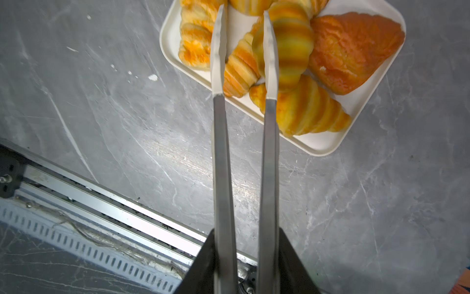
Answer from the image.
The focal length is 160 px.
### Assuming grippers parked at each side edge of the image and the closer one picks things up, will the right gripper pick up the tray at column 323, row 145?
Yes

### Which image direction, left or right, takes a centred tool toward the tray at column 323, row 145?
Right

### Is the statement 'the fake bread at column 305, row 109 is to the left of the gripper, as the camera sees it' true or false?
False

